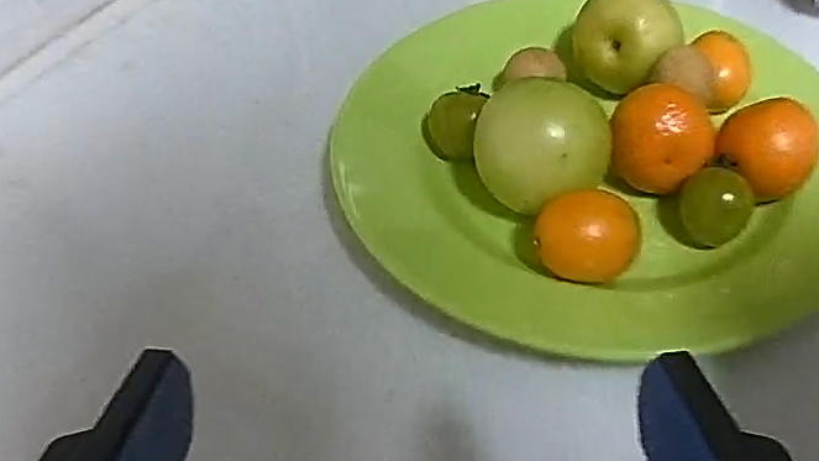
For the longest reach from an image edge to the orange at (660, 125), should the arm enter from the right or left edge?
Left.
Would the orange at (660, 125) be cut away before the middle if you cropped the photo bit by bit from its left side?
No.
